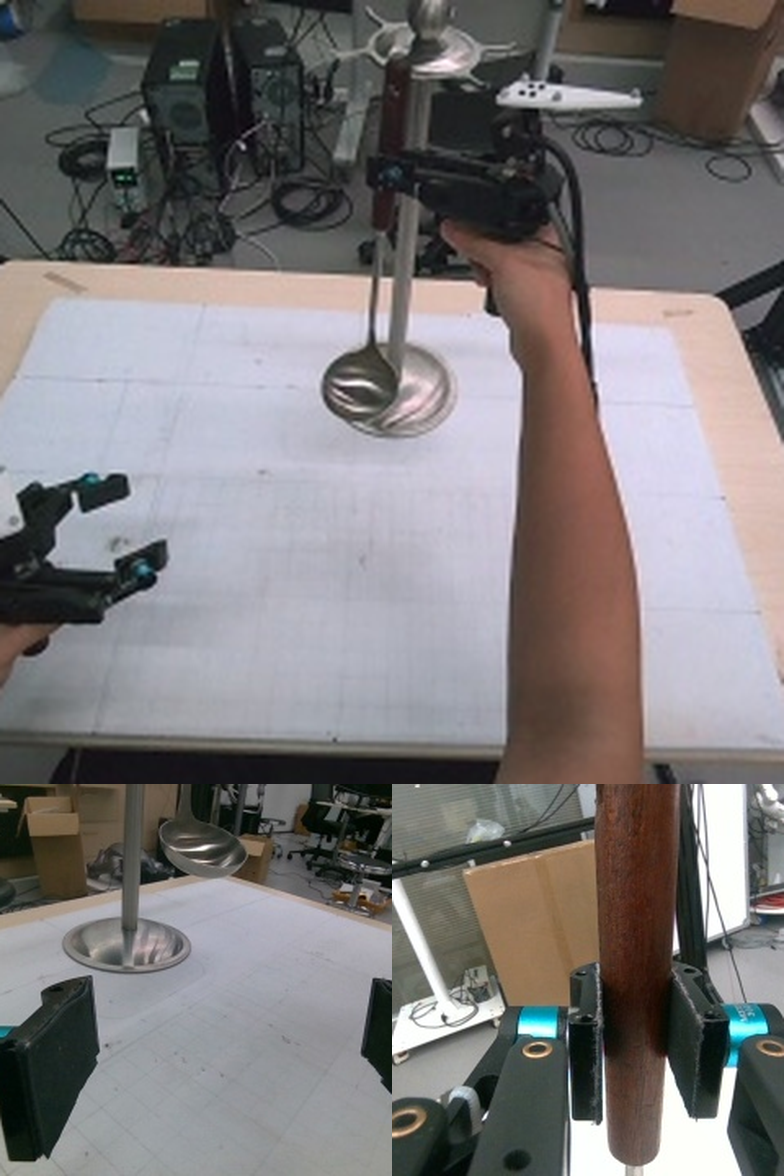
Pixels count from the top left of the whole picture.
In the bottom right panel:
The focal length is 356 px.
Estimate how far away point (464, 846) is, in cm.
107.2
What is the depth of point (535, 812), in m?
2.494
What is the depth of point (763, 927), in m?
2.692
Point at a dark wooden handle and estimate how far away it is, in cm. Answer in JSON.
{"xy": [636, 948], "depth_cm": 9.1}
